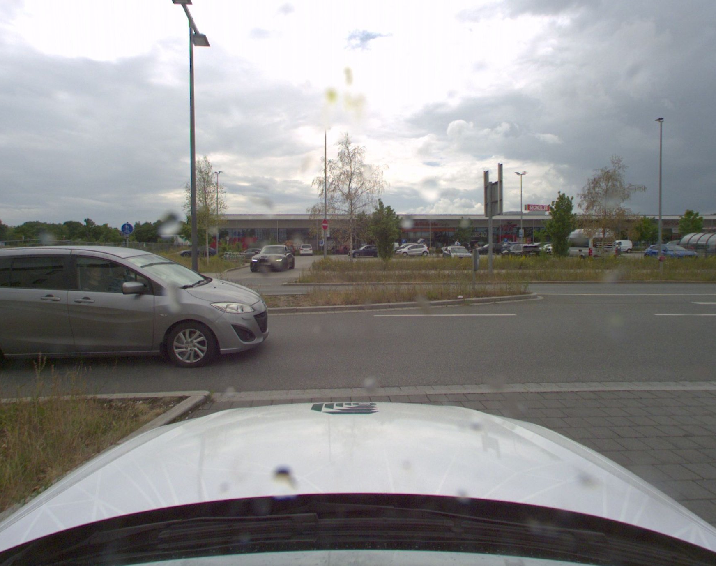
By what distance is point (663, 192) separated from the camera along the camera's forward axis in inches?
1159

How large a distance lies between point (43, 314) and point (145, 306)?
129cm

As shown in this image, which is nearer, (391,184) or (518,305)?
(518,305)

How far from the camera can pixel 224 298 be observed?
565cm

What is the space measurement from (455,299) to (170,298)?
6.93m

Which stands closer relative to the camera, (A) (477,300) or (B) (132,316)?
(B) (132,316)

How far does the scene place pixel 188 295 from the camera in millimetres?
5251

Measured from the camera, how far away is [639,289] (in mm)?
13747

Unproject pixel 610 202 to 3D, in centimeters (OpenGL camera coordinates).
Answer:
(1437, 464, -2329)

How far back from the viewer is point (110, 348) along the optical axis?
17.0 feet

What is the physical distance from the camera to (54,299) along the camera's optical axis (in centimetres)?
497

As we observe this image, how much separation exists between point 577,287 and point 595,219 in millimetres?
11980

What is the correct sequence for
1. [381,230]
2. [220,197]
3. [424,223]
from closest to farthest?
1. [220,197]
2. [381,230]
3. [424,223]

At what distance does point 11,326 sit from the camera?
4.94 meters

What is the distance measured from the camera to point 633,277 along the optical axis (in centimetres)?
1692

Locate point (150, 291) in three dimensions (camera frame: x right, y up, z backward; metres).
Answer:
(-2.77, -0.10, -5.18)

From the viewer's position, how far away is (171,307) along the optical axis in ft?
16.8

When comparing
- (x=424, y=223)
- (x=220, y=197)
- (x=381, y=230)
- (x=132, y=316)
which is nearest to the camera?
(x=132, y=316)

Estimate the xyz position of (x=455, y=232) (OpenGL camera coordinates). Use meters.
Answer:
(16.06, 8.50, -66.76)

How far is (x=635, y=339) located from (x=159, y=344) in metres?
7.22

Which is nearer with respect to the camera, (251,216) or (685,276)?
(685,276)

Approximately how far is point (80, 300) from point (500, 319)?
23.5 ft

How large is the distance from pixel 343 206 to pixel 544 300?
51.8 feet
